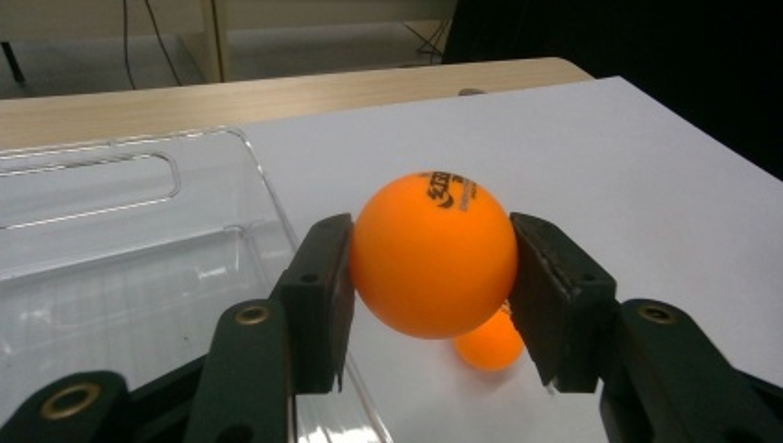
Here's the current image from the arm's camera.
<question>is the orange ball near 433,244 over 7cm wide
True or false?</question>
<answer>False.</answer>
